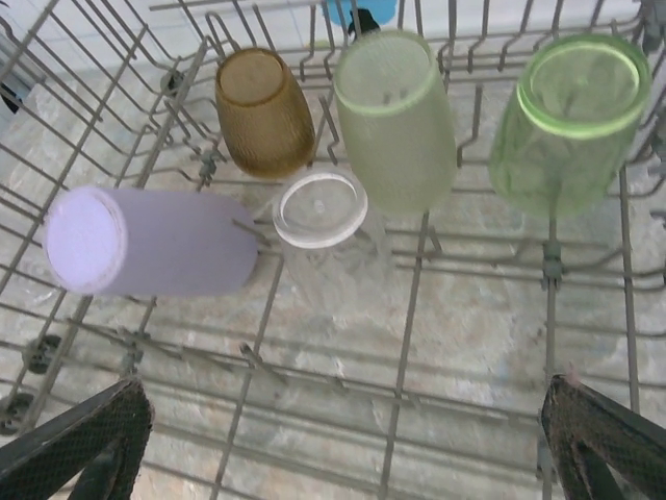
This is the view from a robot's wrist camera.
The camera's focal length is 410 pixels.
Report the longest visible dimension of the pale translucent green tumbler @ [395, 120]. [centimeters] Digits only.

13.1

To pick up the amber-brown tumbler @ [263, 113], how wide is it across? [centimeters] Digits only.

6.5

The lavender plastic tumbler @ [146, 245] to the amber-brown tumbler @ [263, 113], how far? [centimeters] Digits only.

11.5

Before I do anything, I need to know how wide the lavender plastic tumbler @ [146, 245] is. [centimeters] Digits only.

6.7

Could you tell me how long the amber-brown tumbler @ [263, 113] is in the real world? [centimeters] Digits only.

9.6

Is the pale translucent green tumbler @ [395, 120] more than 20 centimeters in width?

no

How long do you think the lavender plastic tumbler @ [146, 245] is? [centimeters] Digits only.

14.4

